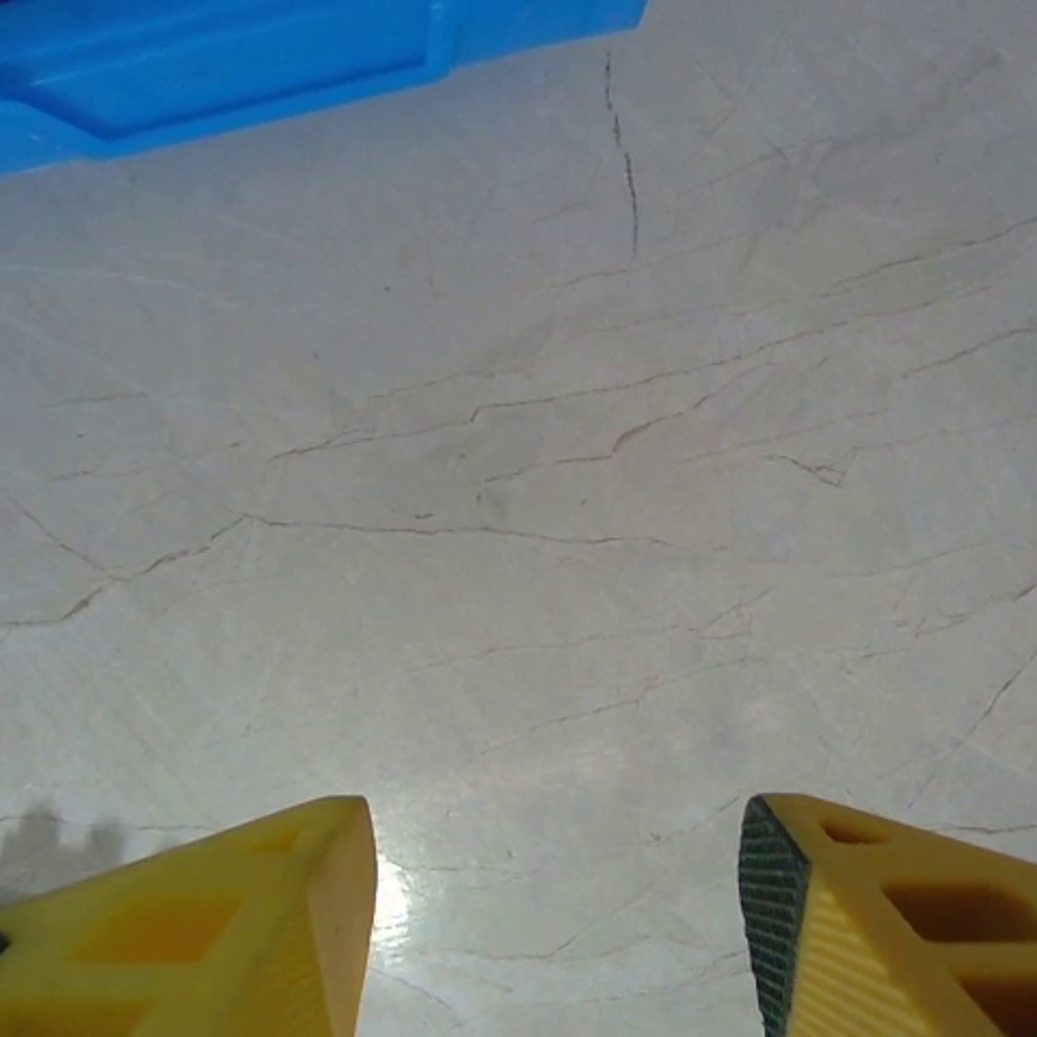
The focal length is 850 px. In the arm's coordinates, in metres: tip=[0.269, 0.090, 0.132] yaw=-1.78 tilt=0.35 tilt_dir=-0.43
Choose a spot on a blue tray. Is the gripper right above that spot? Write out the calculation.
Blue tray: pixel (11, 85)
Going straight down, the gripper lands at: (518, 605)
Gap right in the picture ≈ -0.084 m
Gap up in the picture ≈ 0.102 m
Picture right, in the arm's axes = (cos(yaw), sin(yaw)) = (cos(-1.78), sin(-1.78)) = (-0.208, -0.978)
Picture up, in the arm's axes = (-sin(yaw), cos(yaw)) = (0.978, -0.208)
Move = gap right × picture right + gap up × picture up = -0.084 × (-0.208, -0.978) + 0.102 × (0.978, -0.208) = (0.117, 0.061) m
New position = tip + move = (0.269, 0.090) + (0.117, 0.061) = (0.386, 0.151) m
Distance to move = √(0.117² + 0.061²) = 0.132 m
Lined up (within 0.02 m)? 0.132 ≥ 0.02, so no
